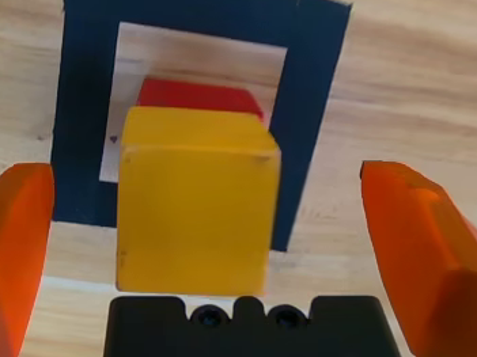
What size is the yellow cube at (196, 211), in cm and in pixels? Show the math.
True size ≈ 5.0 cm
Opposite edges: (192, 294), (202, 110)
Size in the image = √((202 − 192)² + (294 − 110)²) = 184 px
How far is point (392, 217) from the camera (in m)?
0.13
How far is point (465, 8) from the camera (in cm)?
19.5
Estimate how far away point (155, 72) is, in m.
0.20
